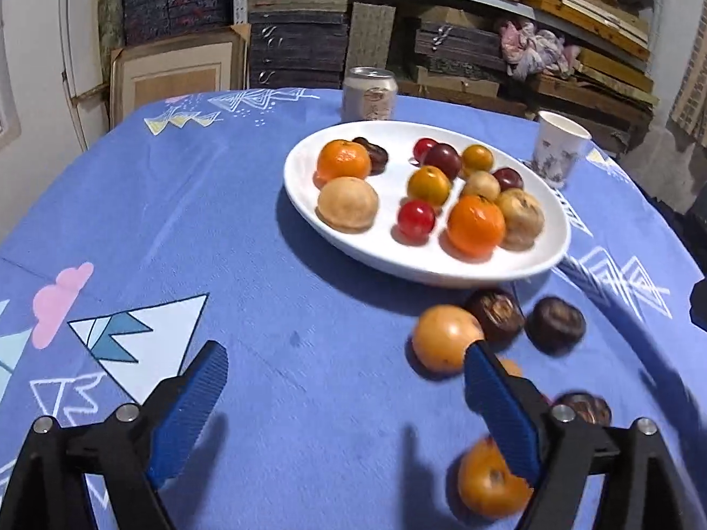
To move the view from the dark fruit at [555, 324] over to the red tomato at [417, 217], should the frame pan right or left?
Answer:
left
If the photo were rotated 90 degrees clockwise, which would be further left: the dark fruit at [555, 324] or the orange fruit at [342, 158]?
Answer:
the dark fruit
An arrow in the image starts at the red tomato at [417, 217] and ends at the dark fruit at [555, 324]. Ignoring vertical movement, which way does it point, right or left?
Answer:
right
